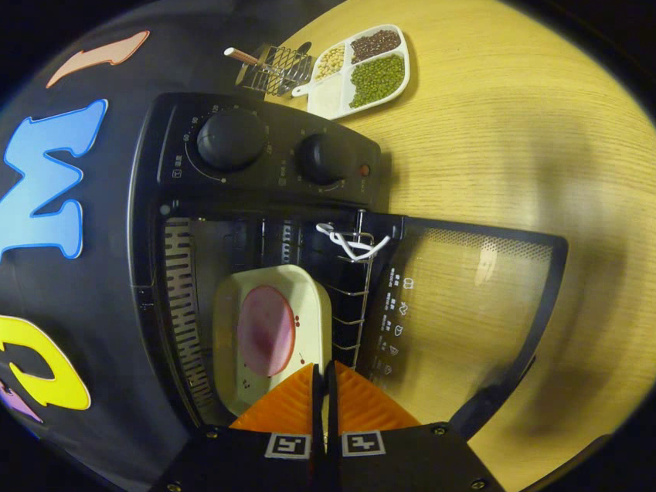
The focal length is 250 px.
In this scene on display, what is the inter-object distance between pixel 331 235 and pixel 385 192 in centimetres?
7.9

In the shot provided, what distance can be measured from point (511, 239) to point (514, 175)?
0.049 m

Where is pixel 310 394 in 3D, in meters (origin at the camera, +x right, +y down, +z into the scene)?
(-0.008, 0.080, 0.098)

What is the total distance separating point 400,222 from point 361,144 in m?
0.077

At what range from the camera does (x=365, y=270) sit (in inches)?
6.16

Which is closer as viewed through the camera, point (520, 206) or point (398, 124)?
point (520, 206)

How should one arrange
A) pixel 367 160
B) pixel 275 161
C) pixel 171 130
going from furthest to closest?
pixel 367 160 → pixel 275 161 → pixel 171 130

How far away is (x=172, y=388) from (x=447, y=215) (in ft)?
0.781

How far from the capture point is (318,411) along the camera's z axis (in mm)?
83

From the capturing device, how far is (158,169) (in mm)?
97

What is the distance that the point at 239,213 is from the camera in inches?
5.40

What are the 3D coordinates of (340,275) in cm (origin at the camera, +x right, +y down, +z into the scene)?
(0.9, 2.3, 17.1)

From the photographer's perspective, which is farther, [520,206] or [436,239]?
[436,239]

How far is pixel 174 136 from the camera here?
9.7 cm

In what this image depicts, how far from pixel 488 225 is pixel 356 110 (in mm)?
168

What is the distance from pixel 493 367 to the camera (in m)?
0.124

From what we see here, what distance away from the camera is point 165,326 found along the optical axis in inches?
4.39

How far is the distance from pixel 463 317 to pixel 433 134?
0.162 metres

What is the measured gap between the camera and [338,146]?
0.148 m

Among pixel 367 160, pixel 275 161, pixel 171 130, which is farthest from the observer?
pixel 367 160

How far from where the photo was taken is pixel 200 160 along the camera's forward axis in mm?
109

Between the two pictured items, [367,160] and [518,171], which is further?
[367,160]

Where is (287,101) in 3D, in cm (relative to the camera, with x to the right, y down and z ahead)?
(-6.0, -25.4, 31.6)
